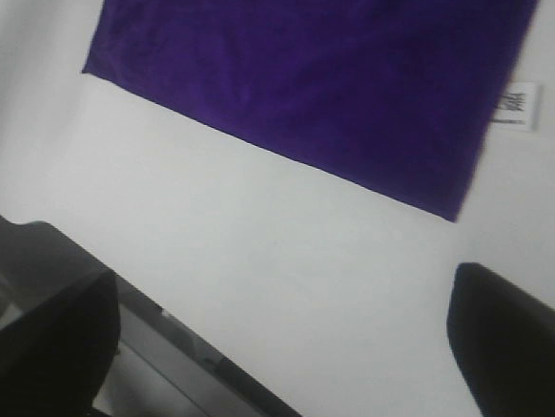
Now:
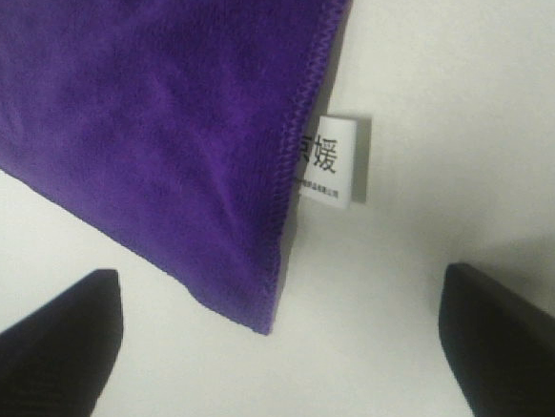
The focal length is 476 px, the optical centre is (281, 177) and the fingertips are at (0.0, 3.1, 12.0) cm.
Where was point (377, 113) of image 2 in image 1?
[547, 83]
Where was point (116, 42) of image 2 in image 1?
[361, 42]
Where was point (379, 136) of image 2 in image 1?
[548, 95]
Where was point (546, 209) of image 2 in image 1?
out of view
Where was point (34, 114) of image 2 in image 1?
[266, 88]
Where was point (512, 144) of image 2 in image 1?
out of view
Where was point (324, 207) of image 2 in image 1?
[510, 133]
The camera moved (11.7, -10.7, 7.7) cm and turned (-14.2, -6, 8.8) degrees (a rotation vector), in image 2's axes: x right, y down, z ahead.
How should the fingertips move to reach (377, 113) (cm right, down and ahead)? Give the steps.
Match in image 1: (547, 83)
Lens distortion: small
Corrected for the turn = (547, 83) rotated by (14.2, 6, -8.8) degrees = (618, -113)
Disparity in x = 618 − 377 = 241 px
Pixels from centre = 618 − 281 = 337 px
Depth = (focal length × move right − pixels from centre × move ahead) ÷ disparity = (476 × 11.7 − 337 × 7.7) ÷ 241 = (5569.2 − 2594.9) ÷ 241 = 2974.3 ÷ 241 = 12.3 cm
Right of the camera = (x − centre x) × depth ÷ focal length = (377 − 281) × 12.3 ÷ 476 = 2.5 cm
Down from the camera = (y − centre y) × depth ÷ focal length = (113 − 177) × 12.3 ÷ 476 = -1.7 cm
Offset = (right, down, depth) − fingertips = (2.5, -1.7, 12.3) − (0.0, 3.1, 12.0) = (2.5, -4.8, 0.3) cm
Between the fingers? no
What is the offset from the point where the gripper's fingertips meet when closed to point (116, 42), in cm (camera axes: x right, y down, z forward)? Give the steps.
Match in image 1: (361, 42)
Lens distortion: small
Corrected for the turn = (361, 42) rotated by (14.2, 6, -8.8) degrees = (391, -120)
Disparity in x = 391 − 116 = 275 px
Pixels from centre = 391 − 281 = 110 px
Depth = (focal length × move right − pixels from centre × move ahead) ÷ disparity = (476 × 11.7 − 110 × 7.7) ÷ 275 = (5569.2 − 847) ÷ 275 = 4722.2 ÷ 275 = 17.2 cm
Right of the camera = (x − centre x) × depth ÷ focal length = (116 − 281) × 17.2 ÷ 476 = -6.0 cm
Down from the camera = (y − centre y) × depth ÷ focal length = (42 − 177) × 17.2 ÷ 476 = -4.9 cm
Offset = (right, down, depth) − fingertips = (-6.0, -4.9, 17.2) − (0.0, 3.1, 12.0) = (-6.0, -8.0, 5.2) cm
Between the fingers? no
